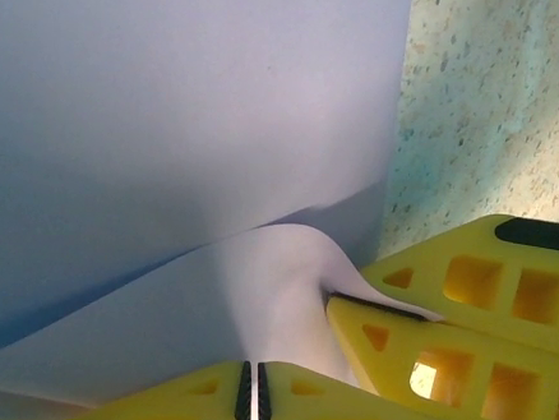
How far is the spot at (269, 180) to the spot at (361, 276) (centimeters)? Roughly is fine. ~3 centimeters
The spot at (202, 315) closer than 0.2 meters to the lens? yes
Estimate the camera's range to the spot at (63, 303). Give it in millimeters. ~71 millimeters
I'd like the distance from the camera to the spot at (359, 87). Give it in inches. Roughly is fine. ~4 inches
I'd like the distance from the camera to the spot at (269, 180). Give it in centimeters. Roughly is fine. ~9 centimeters
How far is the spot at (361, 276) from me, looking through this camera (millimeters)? ~108 millimeters
